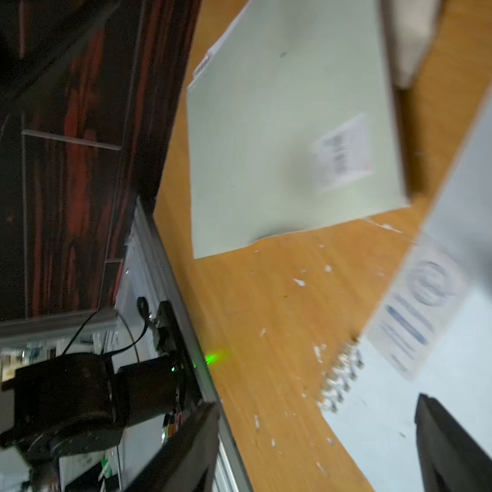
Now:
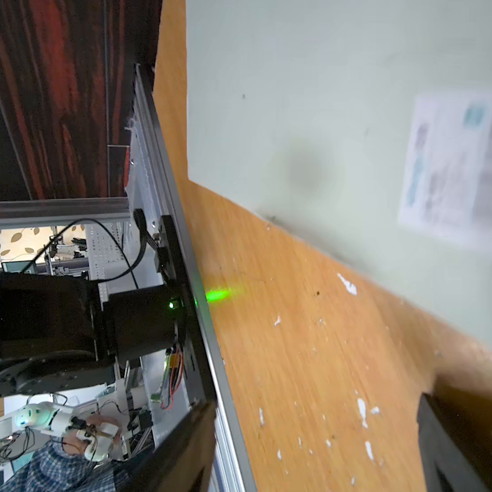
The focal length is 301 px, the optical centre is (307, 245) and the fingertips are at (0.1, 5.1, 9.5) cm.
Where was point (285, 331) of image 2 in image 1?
[268, 335]
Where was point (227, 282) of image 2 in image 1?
[223, 329]
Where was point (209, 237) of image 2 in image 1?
[207, 303]
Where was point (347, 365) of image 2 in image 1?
[307, 331]
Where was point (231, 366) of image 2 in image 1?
[229, 399]
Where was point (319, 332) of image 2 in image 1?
[289, 321]
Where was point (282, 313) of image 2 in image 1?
[265, 324]
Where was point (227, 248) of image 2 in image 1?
[222, 303]
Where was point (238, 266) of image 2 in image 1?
[231, 310]
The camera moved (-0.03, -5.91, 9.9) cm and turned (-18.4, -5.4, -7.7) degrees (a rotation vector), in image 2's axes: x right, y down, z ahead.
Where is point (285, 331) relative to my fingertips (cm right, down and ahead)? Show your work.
In image 1: (268, 335)
Lens distortion: small
Without the rotation = (268, 335) rotated by (18.4, 5.4, 7.7) degrees = (293, 232)
Disparity in y = 232 - 331 = -99 px
Pixels from centre = 232 - 245 = -13 px
Depth = (focal length * move down - pixels from centre * move ahead) / disparity = (301 * (-5.91) - (-13) * 9.9) / (-99) = (-1778.91 - (-128.7)) / (-99) = -1650.21 / (-99) = 16.7 cm
Right of the camera ≈ -1.2 cm
Down from the camera ≈ 4.5 cm
From the fingertips = (right, down, depth) - fingertips = (-1.2, 4.5, 16.7) - (0.1, 5.1, 9.5) = (-1.3, -0.6, 7.2) cm
Between the fingers? no
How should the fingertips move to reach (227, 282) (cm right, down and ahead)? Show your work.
In image 1: (223, 329)
Lens distortion: small, but non-square pixels can throw off triangulation
Depth by eye ≈ 22.2 cm
Right of the camera ≈ -5.9 cm
Down from the camera ≈ 2.5 cm
From the fingertips = (right, down, depth) - fingertips = (-5.9, 2.5, 22.2) - (0.1, 5.1, 9.5) = (-6.0, -2.6, 12.7) cm
Between the fingers? no
